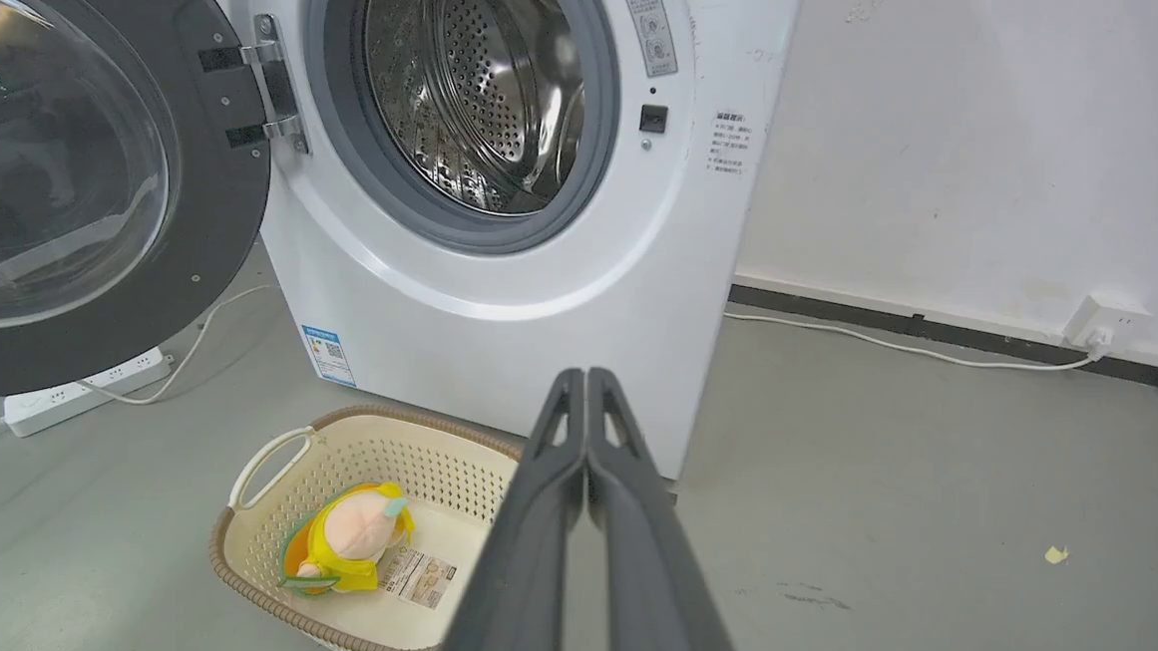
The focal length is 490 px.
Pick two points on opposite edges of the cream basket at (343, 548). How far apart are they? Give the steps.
Actual size ~ 25.3 cm
Edge pixels: (306, 634), (403, 410)
Size in the image = sqrt((403 - 306)**2 + (634 - 410)**2) = 244 px
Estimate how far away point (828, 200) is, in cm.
88.9
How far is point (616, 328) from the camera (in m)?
0.545
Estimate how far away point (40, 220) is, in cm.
40.4
